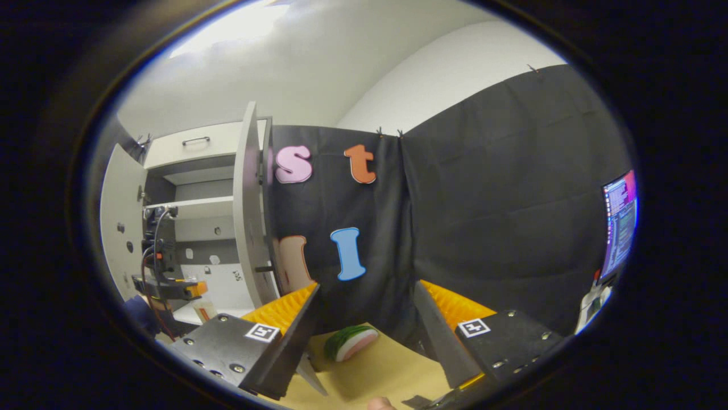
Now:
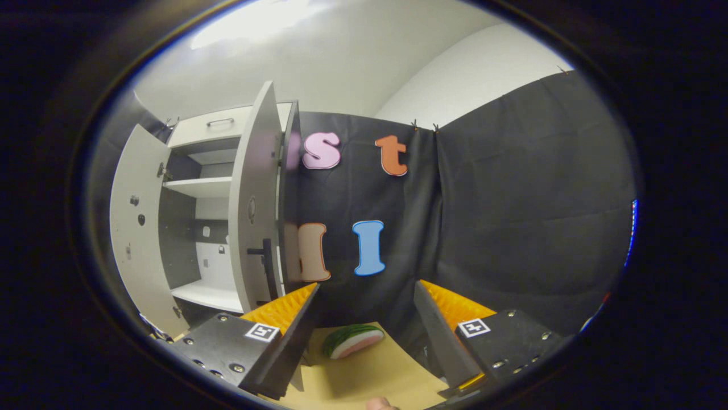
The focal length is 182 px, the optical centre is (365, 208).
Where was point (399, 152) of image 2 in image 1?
[367, 161]
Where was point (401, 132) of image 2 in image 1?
[368, 141]
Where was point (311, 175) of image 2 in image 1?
[286, 189]
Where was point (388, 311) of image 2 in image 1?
[376, 310]
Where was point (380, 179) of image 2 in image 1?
[351, 188]
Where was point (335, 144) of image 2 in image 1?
[306, 157]
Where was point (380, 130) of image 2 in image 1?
[348, 140]
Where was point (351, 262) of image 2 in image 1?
[334, 269]
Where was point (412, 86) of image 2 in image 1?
[375, 93]
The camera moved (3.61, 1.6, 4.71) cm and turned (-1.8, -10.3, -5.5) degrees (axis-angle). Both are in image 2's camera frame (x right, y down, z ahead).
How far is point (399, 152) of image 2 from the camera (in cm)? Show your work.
Same point in image 1: (367, 161)
Lens distortion: too large to triangulate
Depth ≈ 100.1 cm
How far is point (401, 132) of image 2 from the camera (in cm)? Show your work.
Same point in image 1: (368, 141)
Lens distortion: too large to triangulate
Depth ≈ 103.9 cm
